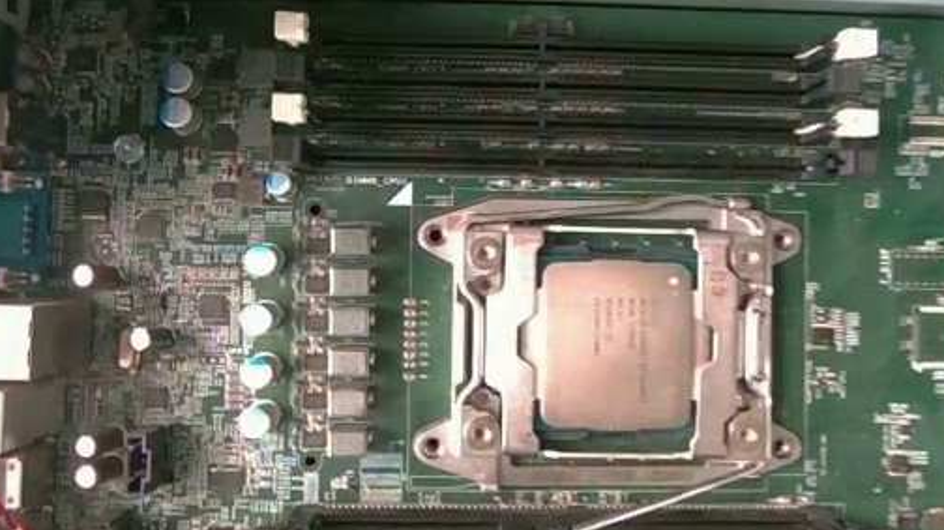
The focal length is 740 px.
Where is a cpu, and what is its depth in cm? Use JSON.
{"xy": [615, 341], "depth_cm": 19.0}
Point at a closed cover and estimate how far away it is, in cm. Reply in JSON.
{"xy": [742, 330], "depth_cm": 19.4}
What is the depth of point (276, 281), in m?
0.196
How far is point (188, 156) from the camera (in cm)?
19.5
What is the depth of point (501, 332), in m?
0.191
